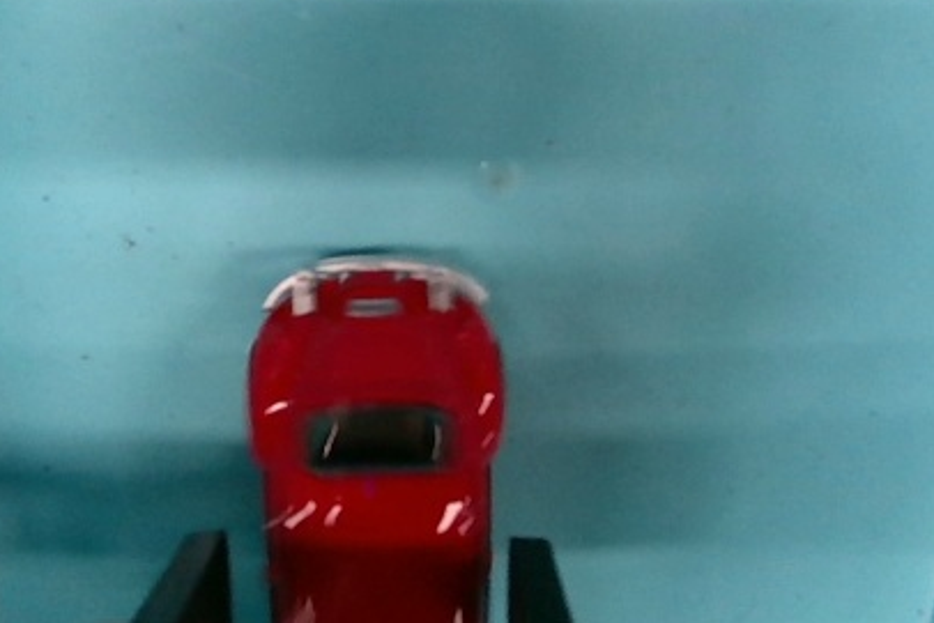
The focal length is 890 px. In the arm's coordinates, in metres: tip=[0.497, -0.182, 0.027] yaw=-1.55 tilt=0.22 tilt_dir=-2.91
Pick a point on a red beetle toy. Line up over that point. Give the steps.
Red beetle toy: pixel (373, 490)
Spot straight below the gripper: (372, 587)
Offset right in the picture ≈ 0.002 m
Offset up in the picture ≈ 0.029 m
Picture right, in the arm's axes = (cos(yaw), sin(yaw)) = (cos(-1.55), sin(-1.55)) = (0.021, -1.000)
Picture up, in the arm's axes = (-sin(yaw), cos(yaw)) = (1.000, 0.021)
Move = offset right × picture right + offset up × picture up = 0.002 × (0.021, -1.000) + 0.029 × (1.000, 0.021) = (0.029, -0.001) m
New position = tip + move = (0.497, -0.182) + (0.029, -0.001) = (0.526, -0.183) m
Distance to move = √(0.029² + (-0.001)²) = 0.029 m
Lined up already (within 0.02 m)? 0.029 ≥ 0.02, so no
